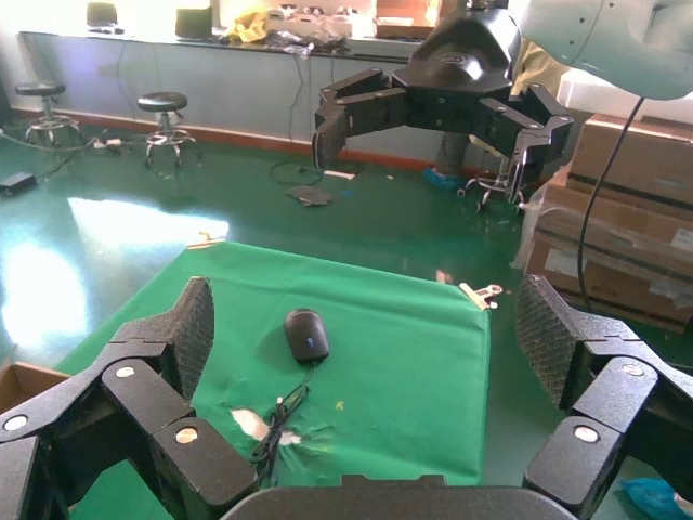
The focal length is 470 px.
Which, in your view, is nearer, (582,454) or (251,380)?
(582,454)

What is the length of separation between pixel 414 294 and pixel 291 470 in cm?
41.1

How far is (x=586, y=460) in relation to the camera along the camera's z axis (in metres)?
0.078

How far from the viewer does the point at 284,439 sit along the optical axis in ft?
1.957

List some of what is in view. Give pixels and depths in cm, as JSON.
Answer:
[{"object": "black mouse", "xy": [306, 334], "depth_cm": 72.3}]

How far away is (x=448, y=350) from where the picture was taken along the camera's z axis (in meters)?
0.758

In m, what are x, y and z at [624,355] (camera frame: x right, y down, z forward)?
(0.065, 0.023, 0.111)

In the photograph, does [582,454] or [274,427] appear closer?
[582,454]

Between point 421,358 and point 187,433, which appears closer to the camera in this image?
point 187,433

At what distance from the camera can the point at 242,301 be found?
2.708ft

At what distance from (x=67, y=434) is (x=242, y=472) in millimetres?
41

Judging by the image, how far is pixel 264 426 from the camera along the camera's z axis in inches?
24.05

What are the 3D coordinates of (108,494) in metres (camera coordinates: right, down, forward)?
(-0.267, 0.263, 0.516)

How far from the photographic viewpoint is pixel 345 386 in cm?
68.1

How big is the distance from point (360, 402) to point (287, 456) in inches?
5.11

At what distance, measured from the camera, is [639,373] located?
0.338 ft

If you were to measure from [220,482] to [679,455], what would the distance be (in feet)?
0.304

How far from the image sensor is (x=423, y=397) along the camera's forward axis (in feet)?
2.210
